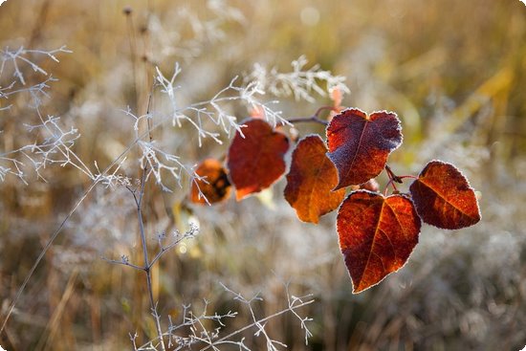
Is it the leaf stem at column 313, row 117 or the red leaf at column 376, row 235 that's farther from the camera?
leaf stem
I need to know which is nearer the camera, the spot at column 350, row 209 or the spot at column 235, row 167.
spot at column 350, row 209
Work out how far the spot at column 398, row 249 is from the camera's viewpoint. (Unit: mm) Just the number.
494
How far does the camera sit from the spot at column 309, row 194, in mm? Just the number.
541
